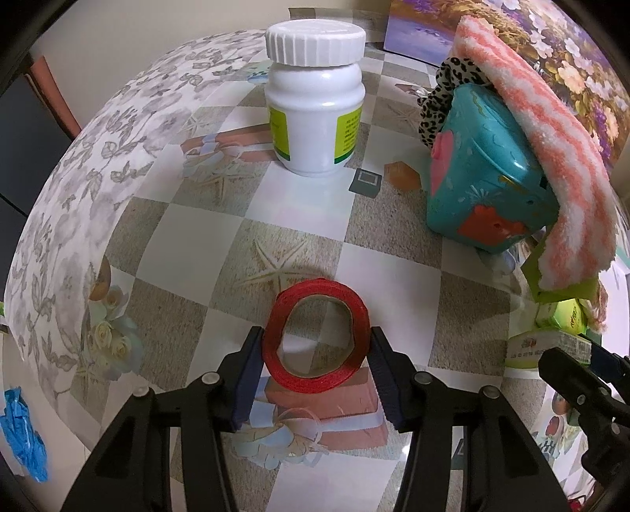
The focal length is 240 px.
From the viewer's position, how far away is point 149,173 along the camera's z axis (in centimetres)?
16.8

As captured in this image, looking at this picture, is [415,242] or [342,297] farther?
[415,242]

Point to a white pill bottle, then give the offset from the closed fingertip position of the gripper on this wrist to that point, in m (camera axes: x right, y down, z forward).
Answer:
(315, 99), offset (0.001, -0.121, -0.032)

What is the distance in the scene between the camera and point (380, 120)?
0.19 meters

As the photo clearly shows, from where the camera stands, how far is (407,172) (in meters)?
0.17

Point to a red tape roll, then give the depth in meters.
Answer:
(317, 343), 0.127 meters

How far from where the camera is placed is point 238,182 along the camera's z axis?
0.528 ft

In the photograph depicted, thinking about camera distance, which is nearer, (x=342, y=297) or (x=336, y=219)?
(x=342, y=297)

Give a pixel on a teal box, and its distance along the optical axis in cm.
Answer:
(484, 173), 8.3 cm

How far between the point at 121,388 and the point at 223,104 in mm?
273

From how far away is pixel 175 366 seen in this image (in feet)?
0.40

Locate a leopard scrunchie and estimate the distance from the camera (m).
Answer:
(441, 99), 0.129 m

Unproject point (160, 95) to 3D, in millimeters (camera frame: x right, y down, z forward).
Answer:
(-214, -246, 219)

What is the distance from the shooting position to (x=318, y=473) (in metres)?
0.10

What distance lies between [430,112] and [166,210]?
21.0 centimetres

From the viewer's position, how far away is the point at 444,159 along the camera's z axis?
11.8 cm

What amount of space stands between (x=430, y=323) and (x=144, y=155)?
0.932ft

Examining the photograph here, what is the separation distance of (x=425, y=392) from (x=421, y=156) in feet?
0.59

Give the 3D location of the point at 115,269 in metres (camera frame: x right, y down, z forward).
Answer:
(-0.153, -0.001, 0.140)

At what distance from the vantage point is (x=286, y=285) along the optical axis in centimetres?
13.7
